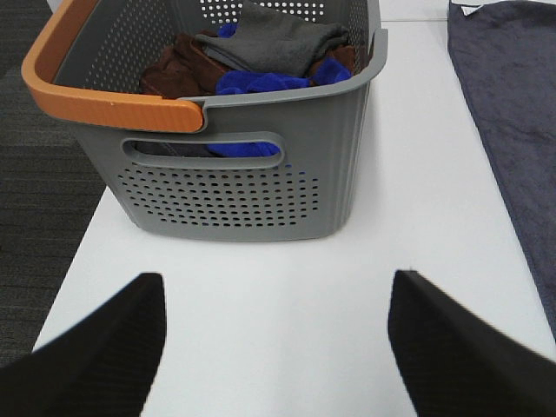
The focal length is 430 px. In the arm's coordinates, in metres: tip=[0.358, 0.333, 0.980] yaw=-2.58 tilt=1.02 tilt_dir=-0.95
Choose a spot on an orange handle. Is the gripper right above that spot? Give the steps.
Orange handle: at (95, 100)
Going straight down, the gripper lands: below the picture
Offset right in the picture ≈ -0.121 m
Offset up in the picture ≈ 0.166 m
Picture right, in the arm's axes = (cos(yaw), sin(yaw)) = (cos(-2.58), sin(-2.58)) = (-0.846, -0.533)
Picture up, in the arm's axes = (-sin(yaw), cos(yaw)) = (0.533, -0.846)
Move = offset right × picture right + offset up × picture up = -0.121 × (-0.846, -0.533) + 0.166 × (0.533, -0.846) = (0.191, -0.076) m
New position = tip + move = (0.358, 0.333) + (0.191, -0.076) = (0.549, 0.257) m
Distance to move = √(0.191² + (-0.076)²) = 0.206 m
Lined up (within 0.02 m)? 0.206 ≥ 0.02, so no
